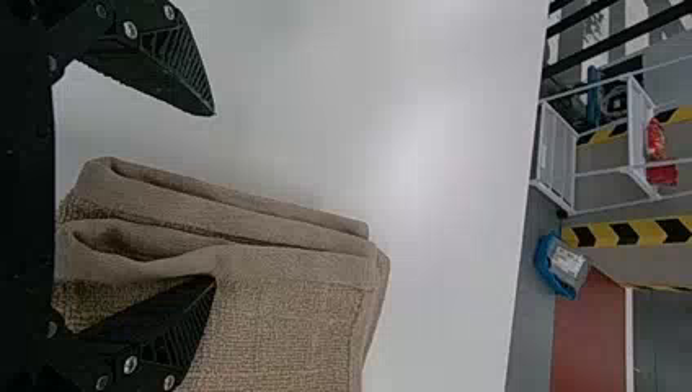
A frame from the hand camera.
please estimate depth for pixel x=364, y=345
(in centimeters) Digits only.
25.4
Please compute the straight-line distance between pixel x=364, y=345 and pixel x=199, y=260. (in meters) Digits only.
0.133
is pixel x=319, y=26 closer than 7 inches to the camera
No
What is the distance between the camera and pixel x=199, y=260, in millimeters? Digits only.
191
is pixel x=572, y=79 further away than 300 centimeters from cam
No
